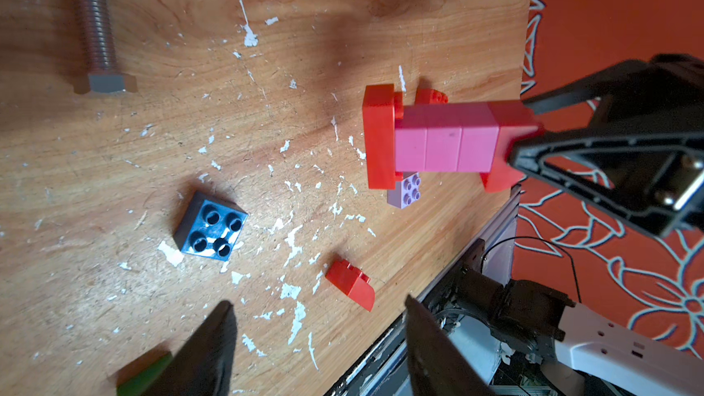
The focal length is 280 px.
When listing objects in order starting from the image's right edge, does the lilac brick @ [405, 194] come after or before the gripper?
before
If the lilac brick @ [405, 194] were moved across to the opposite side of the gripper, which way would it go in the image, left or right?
left
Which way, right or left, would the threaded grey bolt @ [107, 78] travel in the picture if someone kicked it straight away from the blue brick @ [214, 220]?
left
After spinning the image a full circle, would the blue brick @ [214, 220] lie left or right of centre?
left
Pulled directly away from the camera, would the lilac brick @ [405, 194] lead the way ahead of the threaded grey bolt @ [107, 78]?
yes
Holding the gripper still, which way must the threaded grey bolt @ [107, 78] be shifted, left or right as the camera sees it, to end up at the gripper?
right
